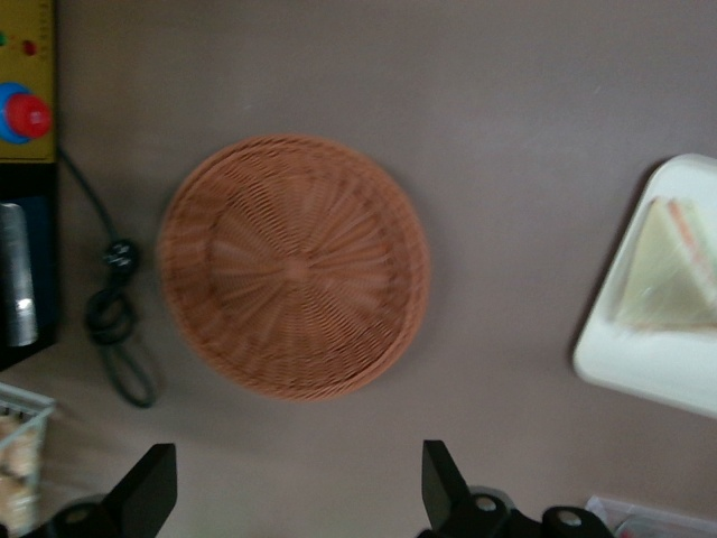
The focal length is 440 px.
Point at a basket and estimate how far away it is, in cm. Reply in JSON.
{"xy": [295, 251], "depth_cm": 49.8}
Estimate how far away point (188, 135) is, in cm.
49.1
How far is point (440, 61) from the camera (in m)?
0.45
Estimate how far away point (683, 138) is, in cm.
45.2
